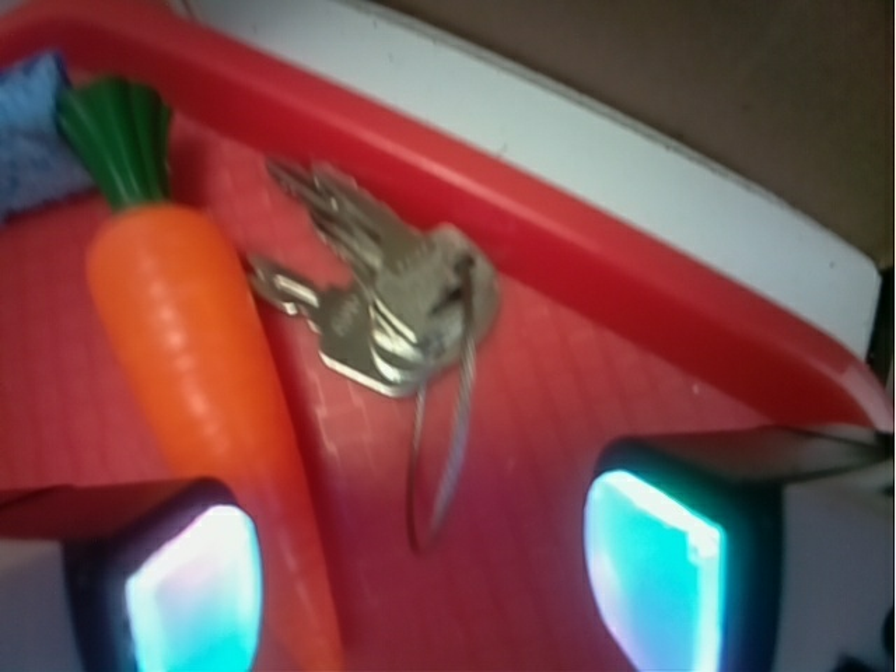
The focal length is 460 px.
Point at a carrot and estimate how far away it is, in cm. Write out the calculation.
Location: (170, 290)
Endpoints: (139, 401), (271, 357)
Span in pixels = sqrt((271 - 139)^2 + (401 - 357)^2) = 139 px
True span: about 2.5 cm
Depth = focal length * true span / span in pixels = 460 * 2.5 / 139 = 8.3 cm
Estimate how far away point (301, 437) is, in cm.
10.2
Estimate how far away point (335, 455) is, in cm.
10.2
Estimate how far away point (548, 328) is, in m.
0.11
